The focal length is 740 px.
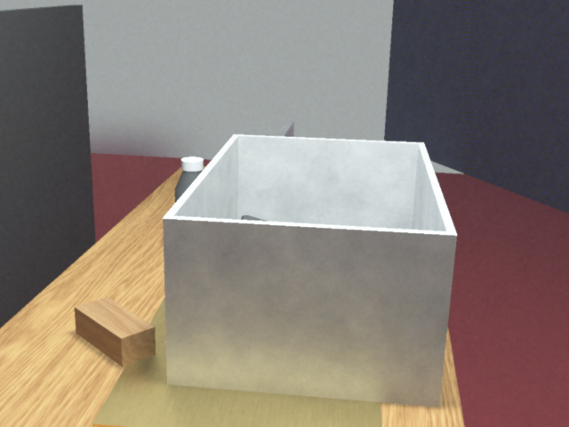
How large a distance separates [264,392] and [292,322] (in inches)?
3.14

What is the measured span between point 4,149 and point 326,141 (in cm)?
56.5

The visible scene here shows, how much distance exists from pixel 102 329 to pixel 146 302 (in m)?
0.141

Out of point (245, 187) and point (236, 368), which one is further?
point (245, 187)

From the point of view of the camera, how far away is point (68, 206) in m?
1.492

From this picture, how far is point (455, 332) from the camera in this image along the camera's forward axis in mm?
2847

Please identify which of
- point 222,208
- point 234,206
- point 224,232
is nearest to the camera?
point 224,232

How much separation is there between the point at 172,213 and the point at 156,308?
0.794 feet

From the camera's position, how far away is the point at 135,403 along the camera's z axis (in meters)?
0.681

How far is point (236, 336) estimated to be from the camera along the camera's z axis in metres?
0.691

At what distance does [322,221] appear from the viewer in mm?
1040

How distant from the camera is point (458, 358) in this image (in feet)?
8.682

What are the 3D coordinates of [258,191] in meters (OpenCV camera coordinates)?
(-0.037, -0.031, 1.037)

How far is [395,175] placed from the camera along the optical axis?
3.312 feet

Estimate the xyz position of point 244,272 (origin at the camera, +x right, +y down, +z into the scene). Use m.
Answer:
(-0.037, 0.054, 0.671)

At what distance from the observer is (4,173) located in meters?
1.222

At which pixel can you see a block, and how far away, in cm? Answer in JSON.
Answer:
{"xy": [115, 331], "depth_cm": 74.8}
